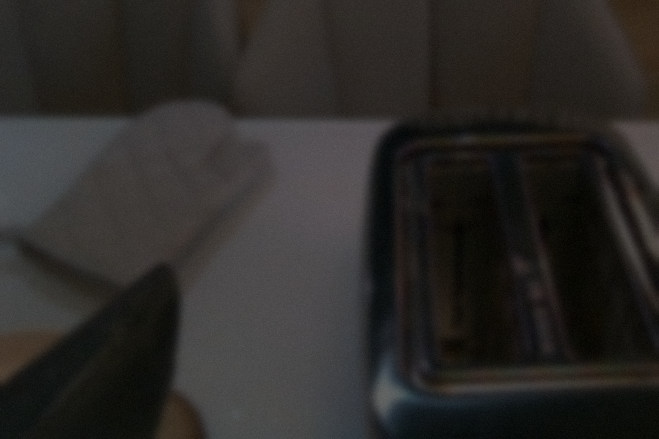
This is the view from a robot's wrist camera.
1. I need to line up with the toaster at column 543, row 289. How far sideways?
5.1 cm to the right
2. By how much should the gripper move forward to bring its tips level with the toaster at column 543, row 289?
16.3 cm
